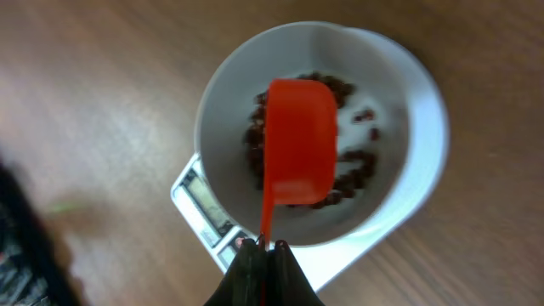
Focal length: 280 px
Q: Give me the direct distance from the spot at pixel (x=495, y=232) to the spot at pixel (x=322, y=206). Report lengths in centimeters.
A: The direct distance between the spot at pixel (x=495, y=232) and the spot at pixel (x=322, y=206) works out to 11.4 cm.
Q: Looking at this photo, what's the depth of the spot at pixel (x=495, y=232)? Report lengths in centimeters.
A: The z-distance from the camera to the spot at pixel (x=495, y=232) is 17.7 cm.
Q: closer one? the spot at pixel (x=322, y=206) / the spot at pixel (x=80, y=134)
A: Of the spot at pixel (x=322, y=206) and the spot at pixel (x=80, y=134), the shallower in depth is the spot at pixel (x=322, y=206).
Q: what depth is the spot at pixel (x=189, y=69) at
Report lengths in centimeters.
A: The spot at pixel (x=189, y=69) lies at roughly 28.6 cm from the camera.
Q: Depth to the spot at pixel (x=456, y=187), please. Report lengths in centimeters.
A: The camera sees the spot at pixel (x=456, y=187) at a depth of 18.7 cm.
